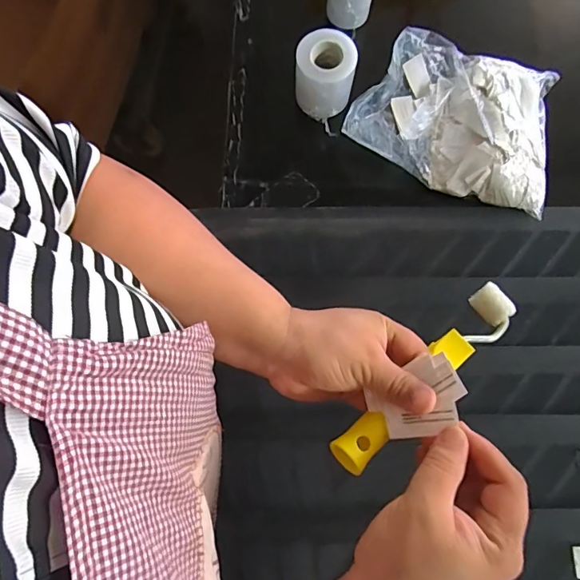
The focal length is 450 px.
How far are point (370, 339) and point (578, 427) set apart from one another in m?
0.269

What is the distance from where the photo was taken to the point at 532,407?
440 mm

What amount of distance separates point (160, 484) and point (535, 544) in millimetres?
360

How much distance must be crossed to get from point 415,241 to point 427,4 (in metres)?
0.350

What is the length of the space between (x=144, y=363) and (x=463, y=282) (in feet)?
1.169

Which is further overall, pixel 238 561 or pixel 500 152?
pixel 500 152

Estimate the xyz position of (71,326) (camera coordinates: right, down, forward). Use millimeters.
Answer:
(-101, 17, 207)

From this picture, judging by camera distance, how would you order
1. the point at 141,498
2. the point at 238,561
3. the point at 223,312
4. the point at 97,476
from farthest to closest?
the point at 238,561
the point at 223,312
the point at 141,498
the point at 97,476

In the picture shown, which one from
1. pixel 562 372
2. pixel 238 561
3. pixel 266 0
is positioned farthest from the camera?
pixel 266 0

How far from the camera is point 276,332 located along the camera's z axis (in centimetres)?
31.5

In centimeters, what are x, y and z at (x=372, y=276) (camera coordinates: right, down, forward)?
(8.8, -1.4, 47.7)

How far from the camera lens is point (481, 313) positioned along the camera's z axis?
0.390 m

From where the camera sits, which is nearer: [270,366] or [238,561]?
[270,366]

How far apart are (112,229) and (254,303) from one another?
112 mm

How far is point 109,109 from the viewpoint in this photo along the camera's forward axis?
1.210m

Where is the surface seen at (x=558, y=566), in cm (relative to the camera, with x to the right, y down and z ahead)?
(24.1, 24.9, 40.4)

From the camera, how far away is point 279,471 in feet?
1.391

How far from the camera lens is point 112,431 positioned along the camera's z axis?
0.212m

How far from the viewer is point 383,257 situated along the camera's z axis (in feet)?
1.583

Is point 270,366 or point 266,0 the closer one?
point 270,366

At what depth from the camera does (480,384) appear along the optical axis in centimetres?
44.2

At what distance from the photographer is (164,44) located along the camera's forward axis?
4.932 feet

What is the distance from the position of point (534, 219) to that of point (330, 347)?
0.328 meters
